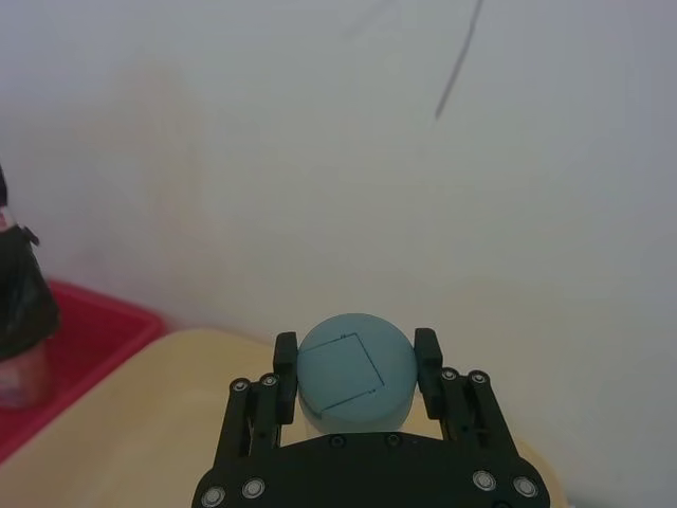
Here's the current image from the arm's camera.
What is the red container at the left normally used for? It is normally used for holding or carrying things.
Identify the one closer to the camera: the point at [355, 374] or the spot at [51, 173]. point at [355, 374]
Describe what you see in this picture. Your black gripper has its two fingers on either side of a round blue-topped object above a pale tan surface, with a red container at the left and a whitish wall behind.
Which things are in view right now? In view are a black gripper, a round blue-topped object, a pale tan surface, a red container, a partly visible black item and a whitish wall.
